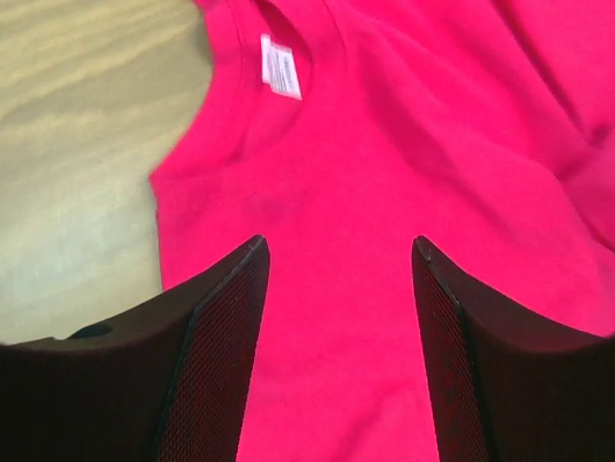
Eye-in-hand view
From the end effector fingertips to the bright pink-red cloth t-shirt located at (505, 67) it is 23 cm.
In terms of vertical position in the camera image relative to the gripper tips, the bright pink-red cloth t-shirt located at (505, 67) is further up.
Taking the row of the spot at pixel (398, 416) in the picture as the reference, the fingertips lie above it.
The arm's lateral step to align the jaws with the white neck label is 4 cm left.
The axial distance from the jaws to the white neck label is 15 cm.
